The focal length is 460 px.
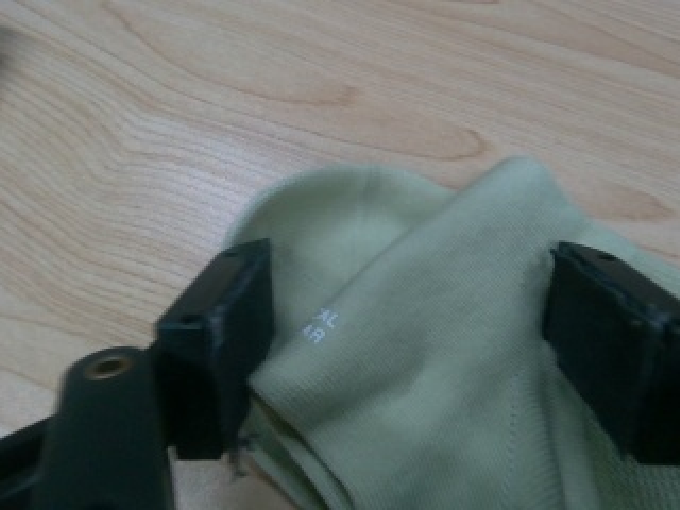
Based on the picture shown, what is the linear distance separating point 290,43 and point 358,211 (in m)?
0.08

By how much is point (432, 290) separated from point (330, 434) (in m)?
0.03

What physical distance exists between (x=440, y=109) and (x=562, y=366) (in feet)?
0.28

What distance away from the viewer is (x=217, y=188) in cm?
12.8

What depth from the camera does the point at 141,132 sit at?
0.14 metres

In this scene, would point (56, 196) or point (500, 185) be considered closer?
point (500, 185)

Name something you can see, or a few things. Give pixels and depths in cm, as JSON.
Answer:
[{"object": "pale green sock", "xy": [426, 360], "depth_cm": 8.5}]

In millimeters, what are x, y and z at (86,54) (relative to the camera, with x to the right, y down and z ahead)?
(-82, -65, 154)

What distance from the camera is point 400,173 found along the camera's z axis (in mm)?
108

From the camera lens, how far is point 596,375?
0.07m

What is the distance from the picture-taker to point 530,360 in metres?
0.09

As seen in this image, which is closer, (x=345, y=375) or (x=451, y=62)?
(x=345, y=375)

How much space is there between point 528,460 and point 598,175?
0.272 ft

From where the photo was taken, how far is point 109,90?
146mm

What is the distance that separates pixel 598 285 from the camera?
73 millimetres

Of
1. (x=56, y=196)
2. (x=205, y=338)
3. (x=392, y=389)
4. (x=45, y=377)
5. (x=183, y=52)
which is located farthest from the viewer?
(x=183, y=52)

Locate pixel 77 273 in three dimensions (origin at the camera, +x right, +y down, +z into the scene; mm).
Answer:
(-65, 5, 118)

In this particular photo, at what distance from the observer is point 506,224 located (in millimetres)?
87
